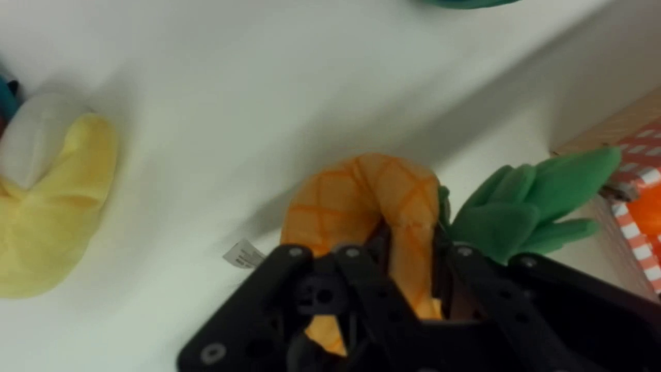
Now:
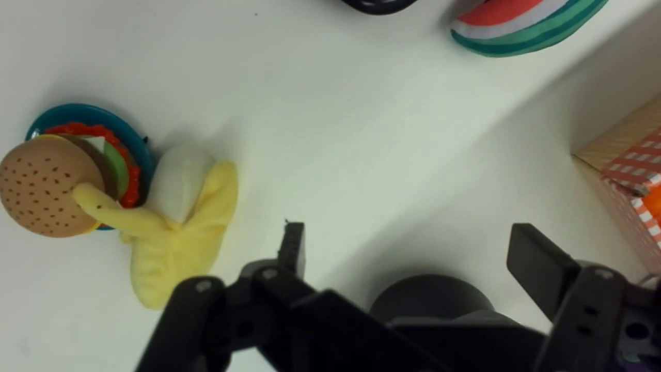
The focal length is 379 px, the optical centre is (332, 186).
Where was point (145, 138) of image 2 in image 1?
[13, 83]
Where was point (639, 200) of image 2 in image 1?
[623, 206]
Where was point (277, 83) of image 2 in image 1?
[179, 25]
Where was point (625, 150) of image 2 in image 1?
[616, 141]
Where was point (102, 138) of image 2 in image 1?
out of view
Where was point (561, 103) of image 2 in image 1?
[541, 82]
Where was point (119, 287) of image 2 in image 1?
out of view
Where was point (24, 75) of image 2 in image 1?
out of view
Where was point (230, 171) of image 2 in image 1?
[97, 129]
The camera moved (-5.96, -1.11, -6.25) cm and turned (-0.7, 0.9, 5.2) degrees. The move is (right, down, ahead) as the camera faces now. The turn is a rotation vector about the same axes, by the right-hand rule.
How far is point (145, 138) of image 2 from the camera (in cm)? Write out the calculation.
In image 1: (13, 83)
Lens distortion: small
Without the rotation = (13, 83) rotated by (0.7, -0.9, -5.2) degrees = (-7, 107)
Shift in x = -7 - 145 = -152 px
Pixels from centre = -7 - 332 = -339 px
Depth = (focal length · move right - pixels from centre · move ahead) / shift = (379 · (-5.96) - (-339) · (-6.25)) / (-152) = (-2258.84 - 2118.75) / (-152) = -4377.59 / (-152) = 28.8 cm
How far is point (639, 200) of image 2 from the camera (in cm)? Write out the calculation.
In image 1: (623, 206)
Lens distortion: small
Without the rotation = (623, 206) rotated by (0.7, -0.9, -5.2) degrees = (614, 175)
Shift in x = 614 - 639 = -25 px
Pixels from centre = 614 - 332 = 282 px
Depth = (focal length · move right - pixels from centre · move ahead) / shift = (379 · (-5.96) - 282 · (-6.25)) / (-25) = (-2258.84 - (-1762.5)) / (-25) = -496.34 / (-25) = 19.9 cm
